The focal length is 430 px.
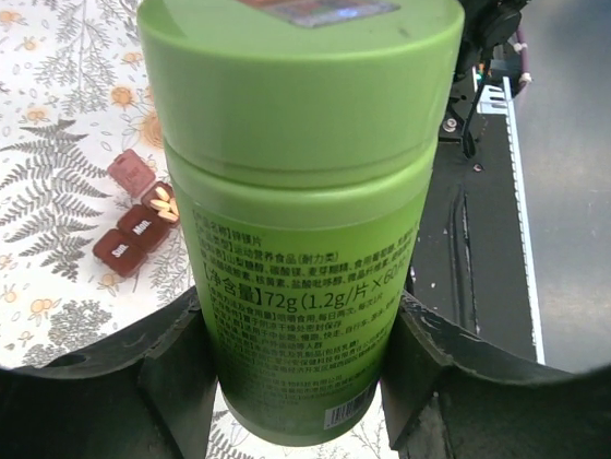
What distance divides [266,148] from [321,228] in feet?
0.05

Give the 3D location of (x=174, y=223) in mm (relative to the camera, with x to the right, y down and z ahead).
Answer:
(-119, -5, 384)

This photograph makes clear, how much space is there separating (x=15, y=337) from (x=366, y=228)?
0.39m

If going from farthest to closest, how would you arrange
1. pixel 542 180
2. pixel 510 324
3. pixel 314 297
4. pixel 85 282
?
pixel 542 180 → pixel 510 324 → pixel 85 282 → pixel 314 297

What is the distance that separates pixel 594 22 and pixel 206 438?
2.106 ft

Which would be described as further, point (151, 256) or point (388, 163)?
point (151, 256)

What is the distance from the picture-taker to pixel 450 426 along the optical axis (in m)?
0.07

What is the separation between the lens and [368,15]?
0.06m

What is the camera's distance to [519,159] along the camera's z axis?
458mm

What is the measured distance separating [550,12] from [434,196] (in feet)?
0.99

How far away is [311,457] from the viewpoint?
357 millimetres

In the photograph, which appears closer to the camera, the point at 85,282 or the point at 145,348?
the point at 145,348

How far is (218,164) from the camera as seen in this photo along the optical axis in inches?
2.42

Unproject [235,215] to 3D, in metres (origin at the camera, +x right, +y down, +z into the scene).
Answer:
(-0.011, -0.002, 0.066)

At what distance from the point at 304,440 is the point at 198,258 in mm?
65

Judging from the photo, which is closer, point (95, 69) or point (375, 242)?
point (375, 242)

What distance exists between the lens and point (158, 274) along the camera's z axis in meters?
0.38

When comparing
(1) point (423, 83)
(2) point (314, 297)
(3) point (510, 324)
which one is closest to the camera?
(1) point (423, 83)

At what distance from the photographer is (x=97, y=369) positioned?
66mm

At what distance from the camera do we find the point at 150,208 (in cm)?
37.9

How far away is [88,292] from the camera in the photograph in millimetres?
368

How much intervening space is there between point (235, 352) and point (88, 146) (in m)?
0.38

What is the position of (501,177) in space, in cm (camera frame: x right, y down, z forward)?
(20.7, -5.5, 44.8)
